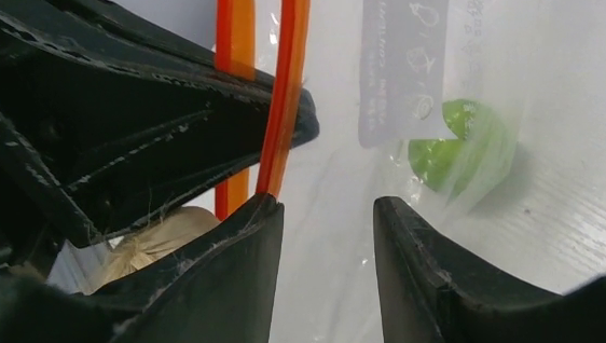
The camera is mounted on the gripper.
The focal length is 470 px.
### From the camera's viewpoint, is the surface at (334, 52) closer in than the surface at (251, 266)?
No

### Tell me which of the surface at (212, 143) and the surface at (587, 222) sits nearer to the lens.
The surface at (212, 143)

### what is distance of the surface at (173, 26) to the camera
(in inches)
22.3 inches

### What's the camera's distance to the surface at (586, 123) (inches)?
11.9 inches

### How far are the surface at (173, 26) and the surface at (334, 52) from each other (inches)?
8.9 inches

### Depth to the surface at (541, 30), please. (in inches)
13.3 inches

